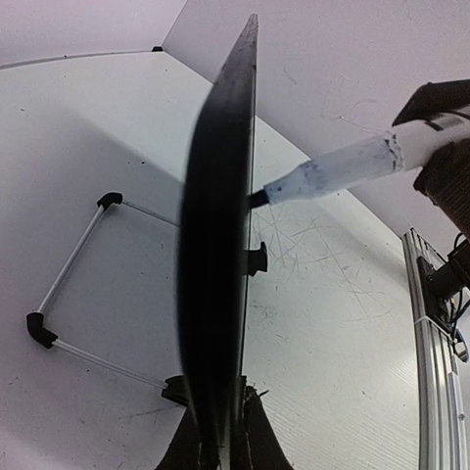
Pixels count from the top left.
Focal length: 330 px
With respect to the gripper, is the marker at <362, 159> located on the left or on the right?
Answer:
Right
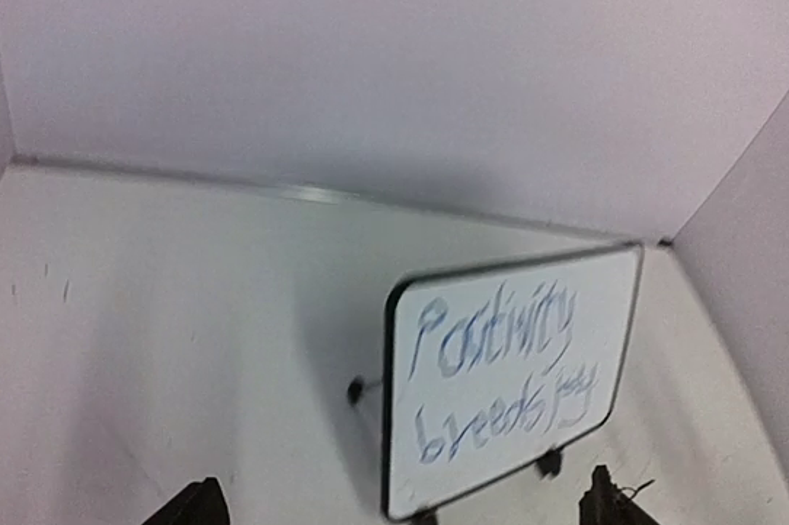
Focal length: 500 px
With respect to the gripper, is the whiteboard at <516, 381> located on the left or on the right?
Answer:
Right
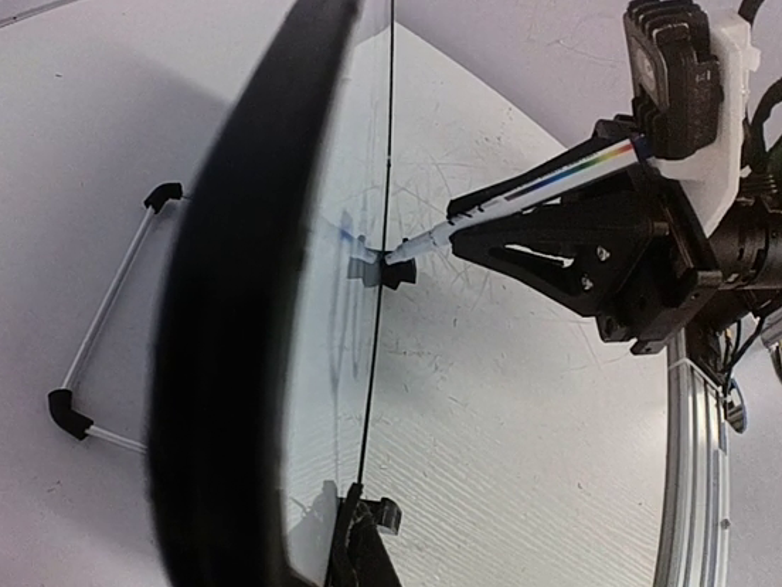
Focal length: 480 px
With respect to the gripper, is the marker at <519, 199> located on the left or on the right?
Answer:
Right
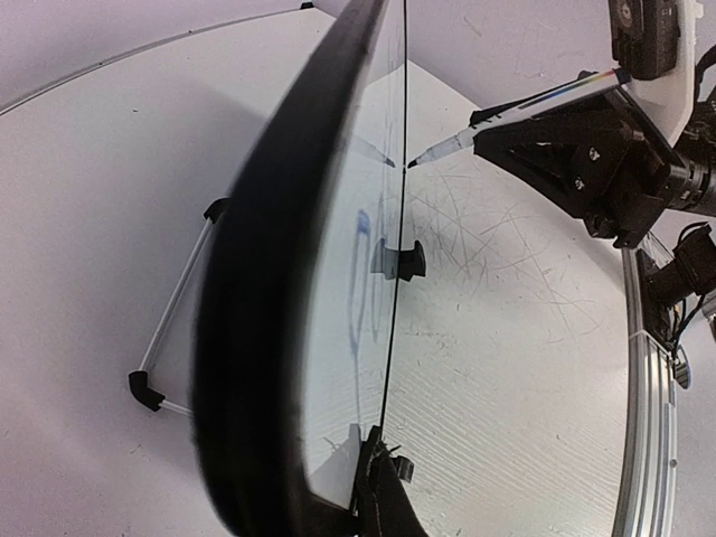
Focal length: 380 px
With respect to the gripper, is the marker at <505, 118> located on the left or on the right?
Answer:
Right
